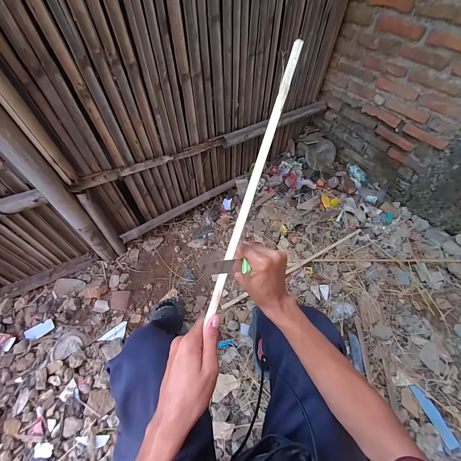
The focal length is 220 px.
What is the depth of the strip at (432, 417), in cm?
78.5
